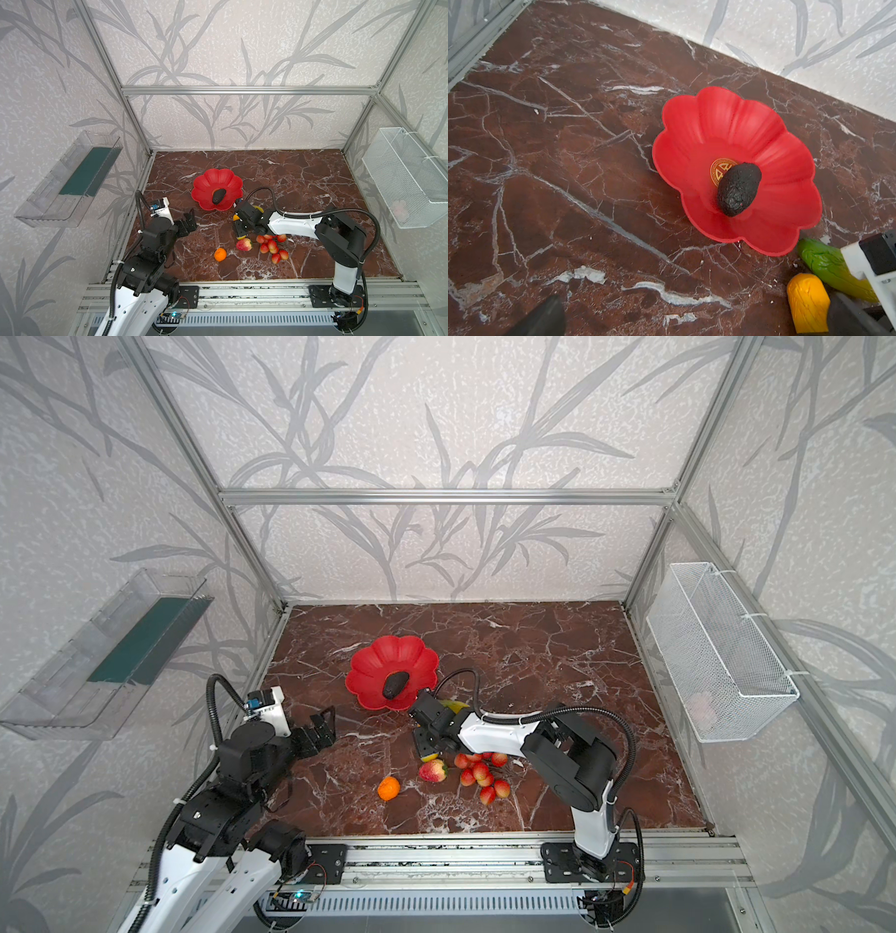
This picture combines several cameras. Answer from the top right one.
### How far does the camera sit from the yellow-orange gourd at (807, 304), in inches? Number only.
12.0

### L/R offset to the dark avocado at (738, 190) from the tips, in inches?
2.3 right

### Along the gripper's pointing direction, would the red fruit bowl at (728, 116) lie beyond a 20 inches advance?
No.

